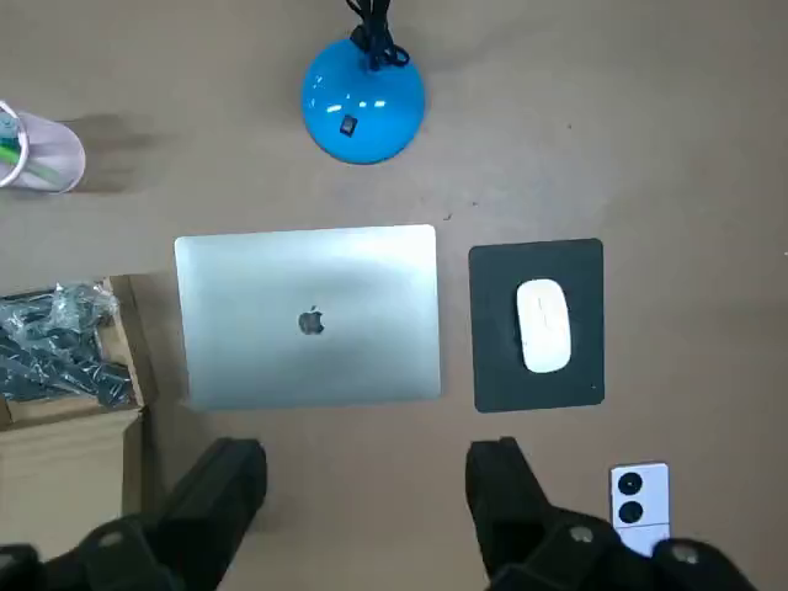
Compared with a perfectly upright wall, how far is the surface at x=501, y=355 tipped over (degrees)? 89
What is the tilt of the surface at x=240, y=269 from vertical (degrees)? 90
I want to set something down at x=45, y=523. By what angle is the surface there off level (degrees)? 21
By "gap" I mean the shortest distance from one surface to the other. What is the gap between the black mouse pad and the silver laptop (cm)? 3.9
